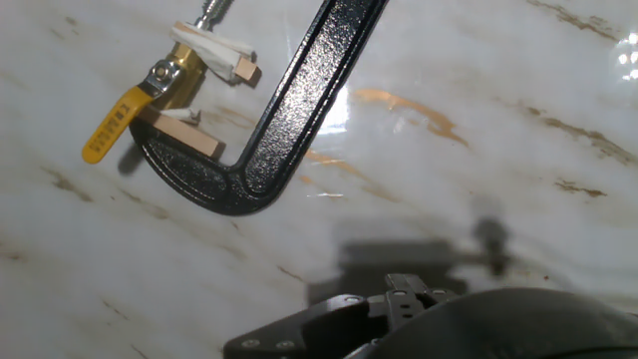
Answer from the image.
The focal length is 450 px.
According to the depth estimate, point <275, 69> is 40.0 cm from the camera.
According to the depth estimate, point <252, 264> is 40.7 cm from the camera.
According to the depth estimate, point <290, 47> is 39.9 cm from the camera.
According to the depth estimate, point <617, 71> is 39.1 cm from the camera.
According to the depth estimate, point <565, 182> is 39.8 cm from the camera.
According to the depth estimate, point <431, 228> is 40.1 cm from the camera.
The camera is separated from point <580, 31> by 39.0 cm.
